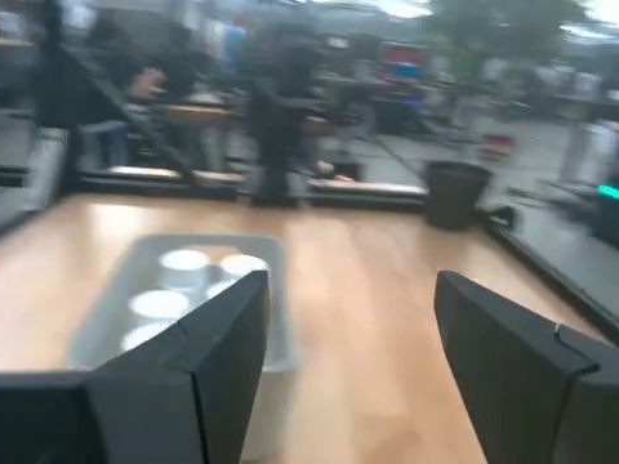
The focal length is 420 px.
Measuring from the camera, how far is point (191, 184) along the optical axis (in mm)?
770

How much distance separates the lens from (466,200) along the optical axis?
2.248 ft

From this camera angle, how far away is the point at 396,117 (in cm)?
421.0

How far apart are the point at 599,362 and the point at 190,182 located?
2.506 ft

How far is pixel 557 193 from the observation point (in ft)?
12.54

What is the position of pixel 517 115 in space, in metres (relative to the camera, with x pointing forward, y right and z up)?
(3.910, 1.973, 1.106)

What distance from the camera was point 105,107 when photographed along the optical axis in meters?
0.73

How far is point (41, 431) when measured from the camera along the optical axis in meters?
0.04

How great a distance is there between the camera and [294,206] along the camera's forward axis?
769mm

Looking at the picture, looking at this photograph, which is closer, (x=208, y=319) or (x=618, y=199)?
(x=208, y=319)

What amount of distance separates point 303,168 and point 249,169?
9.7 cm

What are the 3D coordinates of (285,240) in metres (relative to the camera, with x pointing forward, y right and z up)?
(0.622, -0.035, -0.012)

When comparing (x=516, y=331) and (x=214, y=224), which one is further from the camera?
(x=214, y=224)

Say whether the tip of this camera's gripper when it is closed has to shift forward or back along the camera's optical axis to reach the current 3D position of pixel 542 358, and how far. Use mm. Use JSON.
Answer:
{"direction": "back", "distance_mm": 46}

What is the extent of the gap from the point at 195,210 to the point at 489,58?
13.032ft

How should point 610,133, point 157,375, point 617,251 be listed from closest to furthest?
point 157,375 < point 617,251 < point 610,133

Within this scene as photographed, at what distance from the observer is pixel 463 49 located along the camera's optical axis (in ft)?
12.75

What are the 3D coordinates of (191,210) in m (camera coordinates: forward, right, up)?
(0.712, -0.200, 0.036)

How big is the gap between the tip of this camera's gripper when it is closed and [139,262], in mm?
333

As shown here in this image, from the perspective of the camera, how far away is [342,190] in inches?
32.25

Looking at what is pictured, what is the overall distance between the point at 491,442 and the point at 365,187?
76.8cm

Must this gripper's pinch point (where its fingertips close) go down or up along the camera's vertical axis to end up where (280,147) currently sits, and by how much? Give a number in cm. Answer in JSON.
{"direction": "up", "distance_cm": 16.5}

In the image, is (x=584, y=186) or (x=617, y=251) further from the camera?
(x=584, y=186)

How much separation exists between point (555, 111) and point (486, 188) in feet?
12.46

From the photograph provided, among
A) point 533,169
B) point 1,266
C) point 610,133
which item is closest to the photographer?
point 1,266

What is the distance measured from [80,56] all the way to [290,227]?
1.448 ft

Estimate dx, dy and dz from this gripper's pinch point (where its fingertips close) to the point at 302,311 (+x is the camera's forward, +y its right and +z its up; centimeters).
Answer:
(33.6, -1.9, -6.6)
